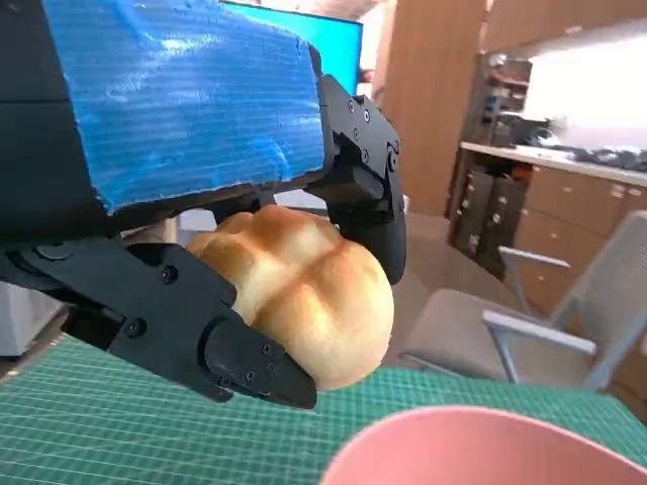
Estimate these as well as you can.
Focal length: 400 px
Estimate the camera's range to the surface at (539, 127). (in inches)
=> 114.6 in, roughly.
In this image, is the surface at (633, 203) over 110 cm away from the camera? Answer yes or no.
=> yes
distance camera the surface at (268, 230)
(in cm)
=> 11.7 cm or so.
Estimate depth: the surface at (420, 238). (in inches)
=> Depth: 147.7 in.
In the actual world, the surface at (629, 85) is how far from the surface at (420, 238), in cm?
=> I'd say 191.8 cm.
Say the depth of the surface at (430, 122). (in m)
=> It's roughly 3.749 m from the lens.
